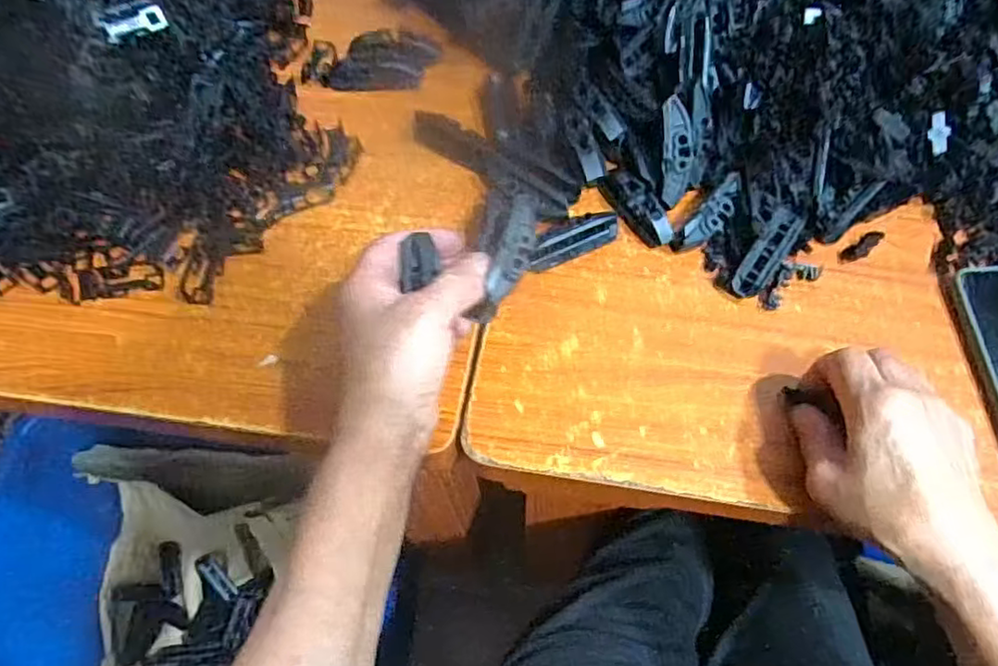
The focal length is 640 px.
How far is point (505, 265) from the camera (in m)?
0.36
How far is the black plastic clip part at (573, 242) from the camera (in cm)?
43.3
